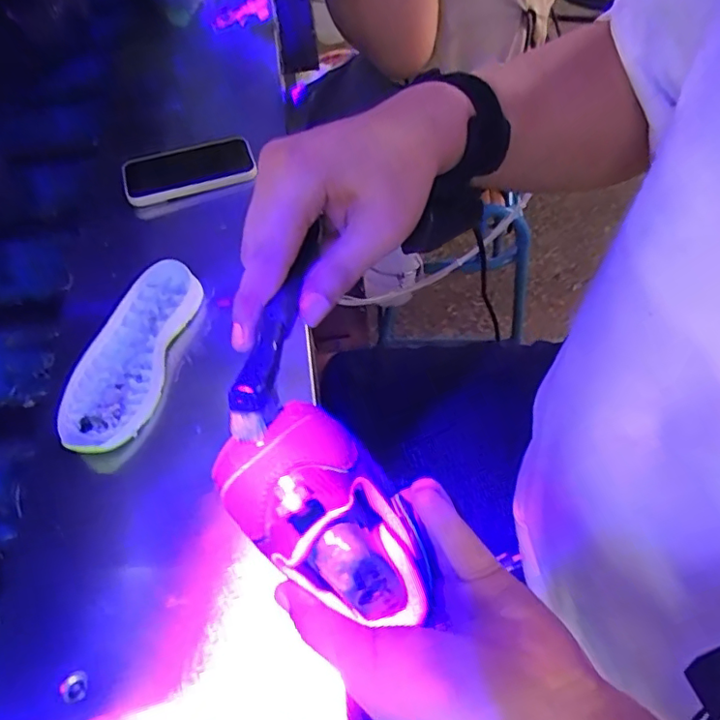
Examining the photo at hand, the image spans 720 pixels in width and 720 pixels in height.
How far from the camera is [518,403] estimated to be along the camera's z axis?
1.936 feet

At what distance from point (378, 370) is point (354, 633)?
1.415 ft

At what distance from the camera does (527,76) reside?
1.119 feet

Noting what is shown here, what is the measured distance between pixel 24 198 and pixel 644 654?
0.88 metres

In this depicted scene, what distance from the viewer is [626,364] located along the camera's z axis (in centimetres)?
30.2

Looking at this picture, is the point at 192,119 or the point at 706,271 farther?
the point at 192,119

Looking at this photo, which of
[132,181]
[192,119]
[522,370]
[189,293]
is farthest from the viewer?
[192,119]

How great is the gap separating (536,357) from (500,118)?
34.2 cm

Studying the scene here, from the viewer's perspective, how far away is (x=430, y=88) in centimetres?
31.7

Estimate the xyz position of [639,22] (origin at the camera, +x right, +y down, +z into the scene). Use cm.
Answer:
(17.4, -21.0, 34.0)

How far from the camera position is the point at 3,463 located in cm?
51.1

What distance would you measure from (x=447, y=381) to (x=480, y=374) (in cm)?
3.8

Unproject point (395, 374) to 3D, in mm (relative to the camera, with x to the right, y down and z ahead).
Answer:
(41, 16, 637)

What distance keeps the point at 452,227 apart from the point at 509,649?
0.822 feet

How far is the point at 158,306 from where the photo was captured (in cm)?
54.3

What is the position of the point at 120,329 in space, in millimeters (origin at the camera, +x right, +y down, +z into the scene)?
(-233, -30, 531)

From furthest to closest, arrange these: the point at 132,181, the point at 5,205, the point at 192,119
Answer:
the point at 192,119 → the point at 5,205 → the point at 132,181

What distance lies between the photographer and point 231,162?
2.357ft

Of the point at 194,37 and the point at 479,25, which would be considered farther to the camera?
the point at 194,37

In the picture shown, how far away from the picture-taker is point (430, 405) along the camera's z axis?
609 mm

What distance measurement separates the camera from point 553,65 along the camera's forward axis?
347 millimetres

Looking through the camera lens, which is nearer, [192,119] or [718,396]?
[718,396]

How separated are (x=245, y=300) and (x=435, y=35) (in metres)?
0.52
